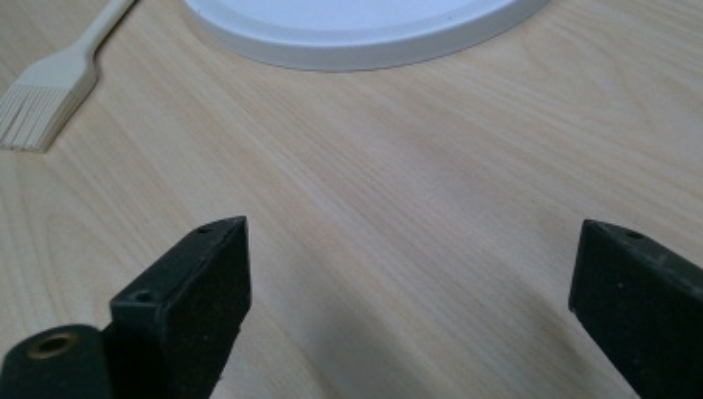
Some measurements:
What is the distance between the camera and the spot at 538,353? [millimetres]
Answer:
It's about 105 mm away.
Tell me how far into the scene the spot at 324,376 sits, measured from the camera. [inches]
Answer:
That's 4.4 in.
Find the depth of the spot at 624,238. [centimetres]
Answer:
It's about 7.4 cm away.
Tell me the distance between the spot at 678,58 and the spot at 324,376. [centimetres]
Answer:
About 16.3 cm.
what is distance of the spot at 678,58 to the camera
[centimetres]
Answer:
About 14.6 cm.
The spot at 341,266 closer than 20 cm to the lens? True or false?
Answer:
true
